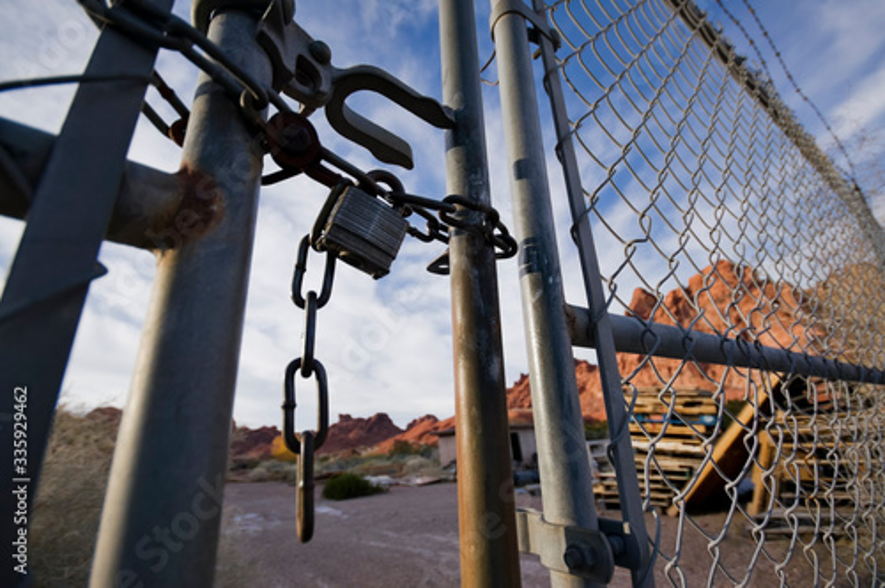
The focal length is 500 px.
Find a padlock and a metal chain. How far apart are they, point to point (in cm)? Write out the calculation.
Padlock: pixel (361, 231), depth ~ 27.2 cm
Metal chain: pixel (323, 388), depth ~ 23.7 cm
Offset in the image plane ~ 8.1 cm
Depth offset = 27.2 - 23.7 = 3.5 cm
Straight-line distance = sqrt(offset in the image plane**2 + depth offset**2) = sqrt(8.1**2 + 3.5**2) = 8.8 cm
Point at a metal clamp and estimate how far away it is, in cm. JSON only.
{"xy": [338, 85], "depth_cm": 32.6}
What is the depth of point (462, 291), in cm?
33.5
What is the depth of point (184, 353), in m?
0.21
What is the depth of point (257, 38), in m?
0.27
